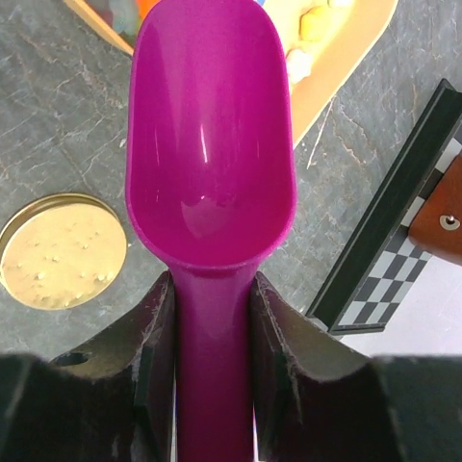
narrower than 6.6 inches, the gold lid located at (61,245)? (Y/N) Y
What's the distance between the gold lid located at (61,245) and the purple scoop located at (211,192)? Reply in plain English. Just about 5.9 inches.
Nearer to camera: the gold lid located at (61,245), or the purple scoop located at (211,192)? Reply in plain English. It's the purple scoop.
